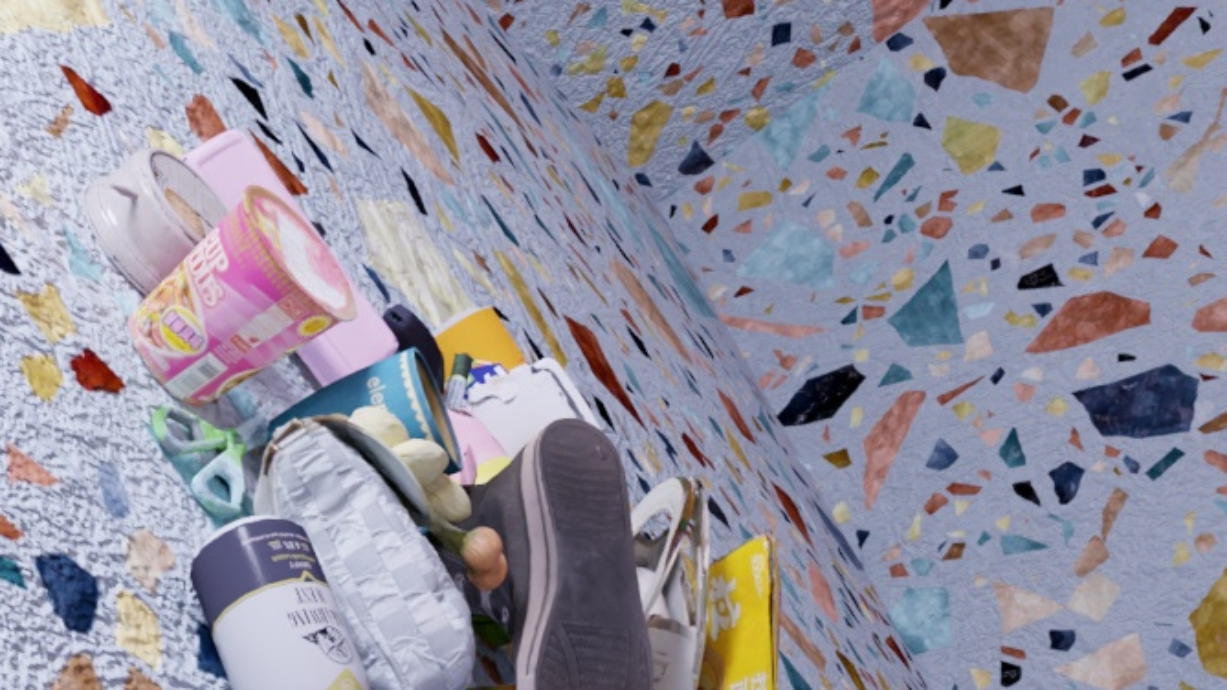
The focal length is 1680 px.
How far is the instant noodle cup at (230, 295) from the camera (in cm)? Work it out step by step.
Edges: (165, 389), (319, 235)
Physical size: about 12.9 cm
Size in the image = sqrt((319 - 165)^2 + (389 - 235)^2) = 218 px
Depth = focal length * physical size / size in the image = 1680 * 12.9 / 218 = 99.4 cm
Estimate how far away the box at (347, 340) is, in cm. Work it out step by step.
Edges: (208, 137), (363, 368)
Physical size: about 20.1 cm
Size in the image = sqrt((363 - 208)^2 + (368 - 137)^2) = 278 px
Depth = focal length * physical size / size in the image = 1680 * 20.1 / 278 = 121.5 cm
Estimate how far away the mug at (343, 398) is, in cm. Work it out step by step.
Edges: (271, 421), (452, 457)
Physical size: about 11.3 cm
Size in the image = sqrt((452 - 271)^2 + (457 - 421)^2) = 185 px
Depth = focal length * physical size / size in the image = 1680 * 11.3 / 185 = 102.6 cm
